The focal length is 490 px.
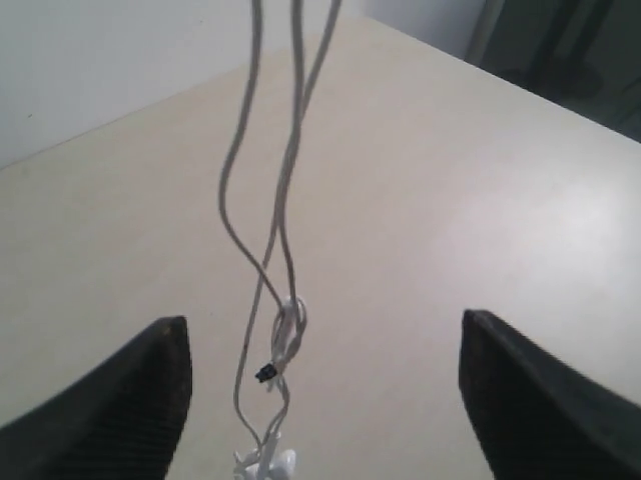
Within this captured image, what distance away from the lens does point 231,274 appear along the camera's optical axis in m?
0.425

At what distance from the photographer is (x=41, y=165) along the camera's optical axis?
1.615ft

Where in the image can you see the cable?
(282, 200)

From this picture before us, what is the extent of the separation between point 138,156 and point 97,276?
15.5 centimetres

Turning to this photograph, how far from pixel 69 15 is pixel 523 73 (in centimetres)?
218.1

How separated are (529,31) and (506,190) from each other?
7.865 feet

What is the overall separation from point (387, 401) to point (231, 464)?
11.6 cm

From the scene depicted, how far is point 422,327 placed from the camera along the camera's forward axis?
1.344ft

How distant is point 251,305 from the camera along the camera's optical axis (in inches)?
15.98

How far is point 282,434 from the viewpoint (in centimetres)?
33.7

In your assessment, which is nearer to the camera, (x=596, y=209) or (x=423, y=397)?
(x=423, y=397)

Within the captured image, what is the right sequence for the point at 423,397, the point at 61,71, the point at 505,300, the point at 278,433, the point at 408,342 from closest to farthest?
the point at 278,433
the point at 423,397
the point at 408,342
the point at 505,300
the point at 61,71

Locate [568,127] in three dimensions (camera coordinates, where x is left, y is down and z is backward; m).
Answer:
(-0.328, -0.118, -0.653)

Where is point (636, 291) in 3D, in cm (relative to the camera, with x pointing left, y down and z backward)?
(-29.7, 6.9, -46.5)

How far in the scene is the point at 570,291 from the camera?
1.496 feet

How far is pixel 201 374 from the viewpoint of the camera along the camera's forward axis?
1.182 ft

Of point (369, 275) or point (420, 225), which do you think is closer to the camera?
point (369, 275)

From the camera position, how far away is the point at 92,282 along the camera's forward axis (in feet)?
1.328
